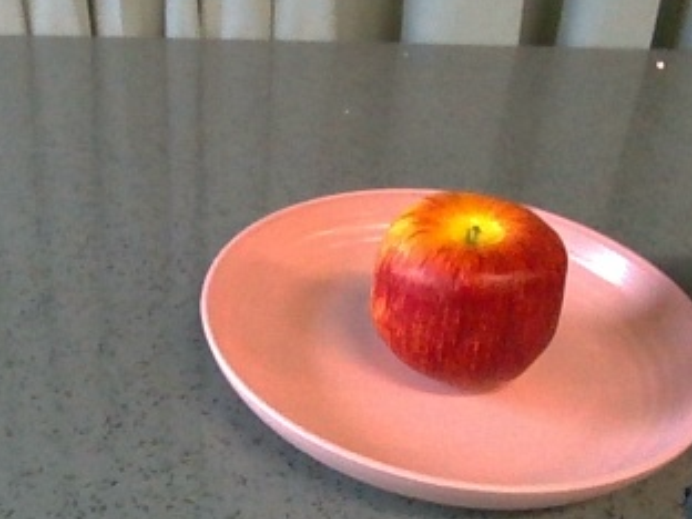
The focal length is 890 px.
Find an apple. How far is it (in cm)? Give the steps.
Pixel: (469, 271)
Edges: (376, 268), (559, 313)
Size in the image = √((559 − 376)² + (313 − 268)²) = 188 px
True size ≈ 6.6 cm
Distance from the camera = focal length × true size ÷ size in the image = 890 × 6.6 ÷ 188 = 31.2 cm
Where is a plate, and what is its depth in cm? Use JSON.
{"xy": [608, 409], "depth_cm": 32.9}
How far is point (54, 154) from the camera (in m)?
0.548
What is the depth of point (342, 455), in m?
0.279
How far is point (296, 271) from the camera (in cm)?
39.6
